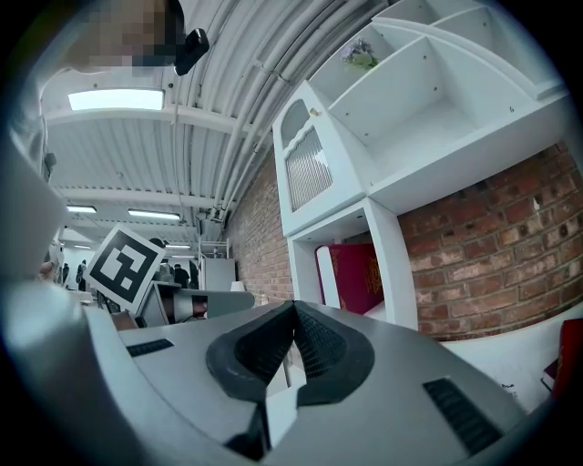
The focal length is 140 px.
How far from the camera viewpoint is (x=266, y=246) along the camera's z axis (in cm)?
135.8

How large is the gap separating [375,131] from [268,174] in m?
1.258

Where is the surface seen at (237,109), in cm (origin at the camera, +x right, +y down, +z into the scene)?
(-67.7, -148.2, 124.7)

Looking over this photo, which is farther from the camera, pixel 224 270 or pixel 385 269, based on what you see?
pixel 224 270

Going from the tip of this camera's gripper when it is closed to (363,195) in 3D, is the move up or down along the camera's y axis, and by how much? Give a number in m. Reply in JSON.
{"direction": "up", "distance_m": 0.128}

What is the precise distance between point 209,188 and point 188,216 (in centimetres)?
116.0

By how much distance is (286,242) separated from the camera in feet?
3.452

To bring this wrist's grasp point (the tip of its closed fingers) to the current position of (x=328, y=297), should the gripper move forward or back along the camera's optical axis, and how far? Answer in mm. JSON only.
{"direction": "forward", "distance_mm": 167}

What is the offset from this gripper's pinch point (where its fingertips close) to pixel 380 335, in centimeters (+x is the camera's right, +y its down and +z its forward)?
(5.1, -0.1, -5.3)

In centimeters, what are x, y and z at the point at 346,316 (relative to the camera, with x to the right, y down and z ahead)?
(3.4, 5.4, 7.8)

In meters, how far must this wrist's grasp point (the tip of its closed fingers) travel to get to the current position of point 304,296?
0.336

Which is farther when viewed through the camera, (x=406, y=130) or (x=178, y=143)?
(x=178, y=143)

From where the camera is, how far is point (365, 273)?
0.316 metres

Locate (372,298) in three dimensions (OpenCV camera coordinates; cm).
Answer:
(19.8, 16.4, 30.3)

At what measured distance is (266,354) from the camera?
69 millimetres

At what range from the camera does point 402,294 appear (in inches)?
9.04

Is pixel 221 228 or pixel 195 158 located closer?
pixel 195 158

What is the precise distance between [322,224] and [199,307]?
303 mm

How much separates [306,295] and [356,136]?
0.592 meters

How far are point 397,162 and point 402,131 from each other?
0.433ft

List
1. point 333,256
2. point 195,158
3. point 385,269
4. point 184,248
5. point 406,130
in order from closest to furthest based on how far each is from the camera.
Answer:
point 385,269 → point 333,256 → point 406,130 → point 195,158 → point 184,248

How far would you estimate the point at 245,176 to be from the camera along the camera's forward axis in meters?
1.913

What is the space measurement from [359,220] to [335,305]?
21.4 centimetres

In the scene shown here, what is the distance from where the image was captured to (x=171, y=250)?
3.148 metres

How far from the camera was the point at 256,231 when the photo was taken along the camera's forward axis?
1620 millimetres

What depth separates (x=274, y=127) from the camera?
62.8 cm

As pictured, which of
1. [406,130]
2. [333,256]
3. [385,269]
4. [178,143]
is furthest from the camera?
[178,143]
